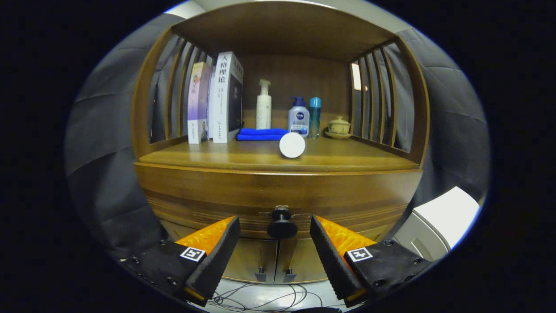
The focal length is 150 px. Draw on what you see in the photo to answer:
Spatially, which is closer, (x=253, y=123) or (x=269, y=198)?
(x=269, y=198)

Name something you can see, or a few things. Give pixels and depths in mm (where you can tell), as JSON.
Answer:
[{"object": "round dark knob", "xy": [282, 227], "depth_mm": 151}, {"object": "blue-capped pump bottle", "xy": [298, 117], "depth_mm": 397}, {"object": "white box", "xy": [440, 222]}, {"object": "wooden countertop", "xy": [212, 157], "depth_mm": 206}, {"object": "white pump bottle", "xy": [263, 106], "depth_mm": 395}, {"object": "small lidded pot", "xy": [339, 127], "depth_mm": 417}]

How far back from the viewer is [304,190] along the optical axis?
0.18 metres

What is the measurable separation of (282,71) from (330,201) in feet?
1.67

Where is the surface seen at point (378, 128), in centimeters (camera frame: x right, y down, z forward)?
(27.4, -9.0, 32.7)

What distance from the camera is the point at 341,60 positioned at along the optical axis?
16.06 inches

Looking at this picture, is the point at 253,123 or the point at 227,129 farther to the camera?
the point at 253,123

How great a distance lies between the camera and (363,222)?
20.8cm

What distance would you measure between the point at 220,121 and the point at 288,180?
22.4 centimetres

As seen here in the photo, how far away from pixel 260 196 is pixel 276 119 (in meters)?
0.38

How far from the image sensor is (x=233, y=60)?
11.00 inches

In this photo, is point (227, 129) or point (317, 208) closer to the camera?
point (317, 208)

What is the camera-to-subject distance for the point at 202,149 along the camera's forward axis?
0.828ft

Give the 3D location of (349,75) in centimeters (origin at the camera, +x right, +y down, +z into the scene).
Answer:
(27.7, -36.3, 43.3)

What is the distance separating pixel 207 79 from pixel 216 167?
28.3cm

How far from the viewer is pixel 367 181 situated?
0.18m

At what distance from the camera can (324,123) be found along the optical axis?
0.51m

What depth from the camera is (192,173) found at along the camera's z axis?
0.17m
